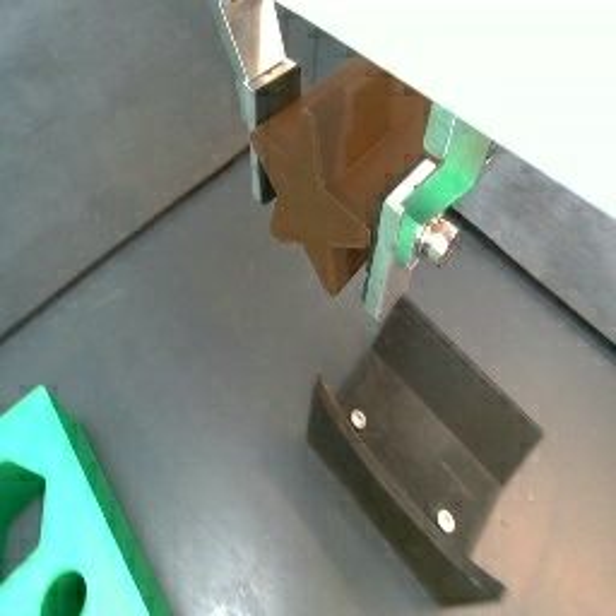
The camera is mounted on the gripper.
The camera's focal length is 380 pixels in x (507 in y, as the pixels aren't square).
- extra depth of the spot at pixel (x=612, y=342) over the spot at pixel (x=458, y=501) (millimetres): 61
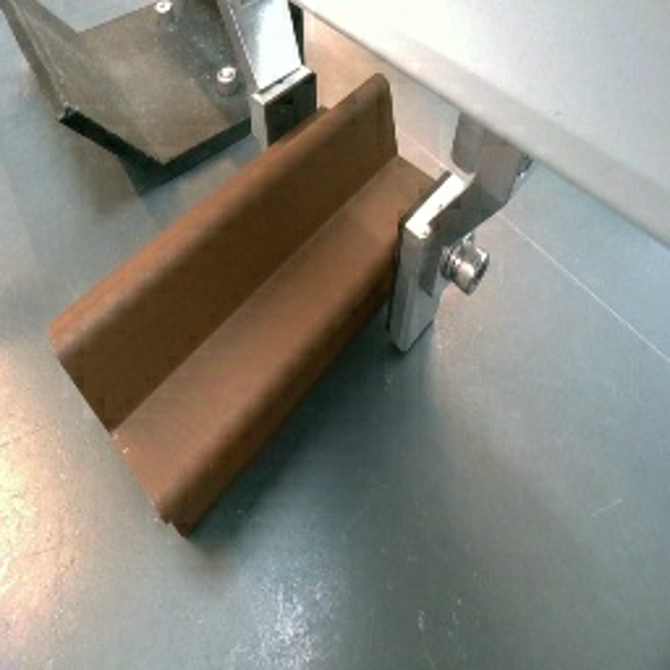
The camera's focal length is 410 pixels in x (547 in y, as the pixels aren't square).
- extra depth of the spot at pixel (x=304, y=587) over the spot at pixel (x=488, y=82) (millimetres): 35
